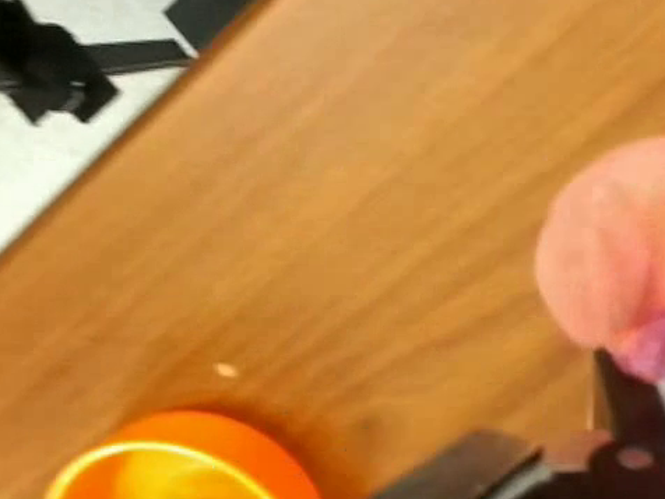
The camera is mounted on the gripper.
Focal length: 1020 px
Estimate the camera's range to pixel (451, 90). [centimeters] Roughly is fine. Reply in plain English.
The camera sees pixel (451, 90) at a depth of 31 cm.
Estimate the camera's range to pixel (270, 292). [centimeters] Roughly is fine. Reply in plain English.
The camera sees pixel (270, 292) at a depth of 34 cm.
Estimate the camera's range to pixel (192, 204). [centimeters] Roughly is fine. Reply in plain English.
The camera sees pixel (192, 204) at a depth of 34 cm.
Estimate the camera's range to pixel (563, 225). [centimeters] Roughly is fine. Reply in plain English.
The camera sees pixel (563, 225) at a depth of 16 cm.
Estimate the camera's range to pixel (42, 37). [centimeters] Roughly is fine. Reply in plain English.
The camera sees pixel (42, 37) at a depth of 46 cm.
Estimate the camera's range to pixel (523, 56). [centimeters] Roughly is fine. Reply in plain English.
The camera sees pixel (523, 56) at a depth of 30 cm.
